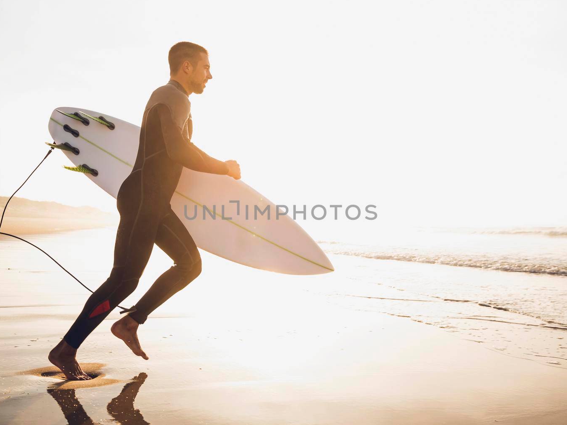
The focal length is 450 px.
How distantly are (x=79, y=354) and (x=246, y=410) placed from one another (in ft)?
3.78

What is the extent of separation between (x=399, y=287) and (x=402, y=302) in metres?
1.09

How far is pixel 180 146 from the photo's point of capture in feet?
6.91

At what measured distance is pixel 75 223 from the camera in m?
28.9

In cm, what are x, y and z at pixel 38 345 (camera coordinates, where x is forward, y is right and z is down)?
(251, -138, 75)

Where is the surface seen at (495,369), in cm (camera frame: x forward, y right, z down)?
(239, 112, 84)

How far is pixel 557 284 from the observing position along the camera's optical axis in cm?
593

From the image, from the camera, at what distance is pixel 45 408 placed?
1.66 meters

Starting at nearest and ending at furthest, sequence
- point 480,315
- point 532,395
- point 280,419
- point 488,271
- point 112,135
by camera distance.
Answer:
point 280,419 → point 532,395 → point 112,135 → point 480,315 → point 488,271

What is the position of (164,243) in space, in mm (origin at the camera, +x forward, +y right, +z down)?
(2237, -596, 153)

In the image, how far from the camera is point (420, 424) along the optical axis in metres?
1.70

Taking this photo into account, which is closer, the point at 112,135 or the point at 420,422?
the point at 420,422

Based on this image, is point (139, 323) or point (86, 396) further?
point (139, 323)

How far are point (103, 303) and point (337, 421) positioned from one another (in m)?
1.15

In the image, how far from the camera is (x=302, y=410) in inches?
69.9

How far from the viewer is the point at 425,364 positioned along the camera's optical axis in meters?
2.46

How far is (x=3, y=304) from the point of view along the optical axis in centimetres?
356

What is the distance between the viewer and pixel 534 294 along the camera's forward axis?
5.05m

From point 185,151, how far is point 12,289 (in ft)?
10.4

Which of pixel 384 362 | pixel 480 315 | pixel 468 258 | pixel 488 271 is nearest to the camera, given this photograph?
pixel 384 362

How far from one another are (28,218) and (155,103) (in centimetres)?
3485

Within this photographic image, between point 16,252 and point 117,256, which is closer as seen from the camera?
point 117,256

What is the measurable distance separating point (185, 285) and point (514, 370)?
1.80 meters
